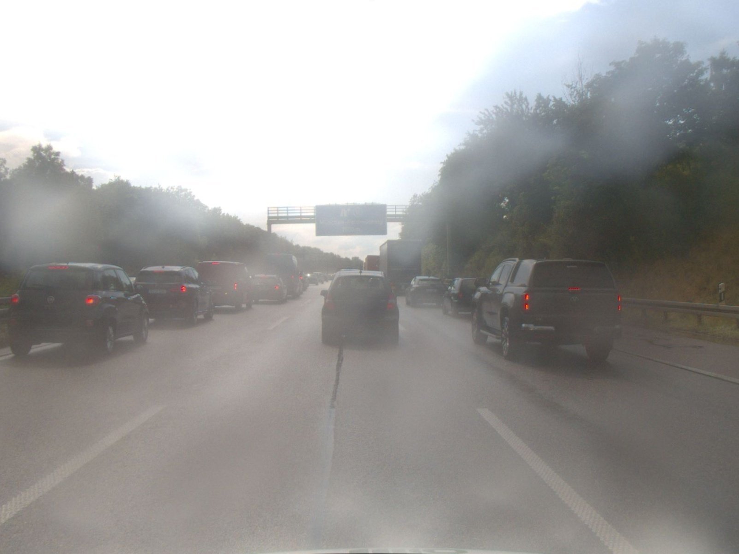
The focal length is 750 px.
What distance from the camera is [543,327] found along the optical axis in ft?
41.4

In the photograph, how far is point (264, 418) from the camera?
7.97 meters

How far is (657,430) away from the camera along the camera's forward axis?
7.45 metres

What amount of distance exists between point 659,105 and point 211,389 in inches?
1458

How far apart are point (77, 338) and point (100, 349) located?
1.43 ft

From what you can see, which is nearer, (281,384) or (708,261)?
(281,384)

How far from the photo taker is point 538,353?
12.5 m

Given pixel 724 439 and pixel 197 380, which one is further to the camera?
pixel 197 380

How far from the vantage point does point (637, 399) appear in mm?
9388

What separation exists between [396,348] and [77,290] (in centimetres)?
645

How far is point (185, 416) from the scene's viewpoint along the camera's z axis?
7.96m

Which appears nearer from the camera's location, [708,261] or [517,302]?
[517,302]

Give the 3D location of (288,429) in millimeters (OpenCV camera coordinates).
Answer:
(-791, 1427, 7328)

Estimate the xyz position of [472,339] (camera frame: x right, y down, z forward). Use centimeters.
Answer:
(247, 142, 1791)

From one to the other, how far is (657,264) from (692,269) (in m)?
2.73

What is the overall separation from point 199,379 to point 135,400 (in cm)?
189

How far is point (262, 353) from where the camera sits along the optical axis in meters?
14.4

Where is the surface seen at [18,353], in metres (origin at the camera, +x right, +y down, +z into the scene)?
(-6.19, 1.29, 13.17)

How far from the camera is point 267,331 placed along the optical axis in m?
19.8

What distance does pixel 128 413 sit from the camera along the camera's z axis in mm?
8108

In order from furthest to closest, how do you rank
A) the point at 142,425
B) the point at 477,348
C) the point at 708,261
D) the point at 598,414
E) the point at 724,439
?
1. the point at 708,261
2. the point at 477,348
3. the point at 598,414
4. the point at 142,425
5. the point at 724,439

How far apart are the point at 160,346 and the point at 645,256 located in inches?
1097

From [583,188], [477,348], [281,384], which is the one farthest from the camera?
[583,188]
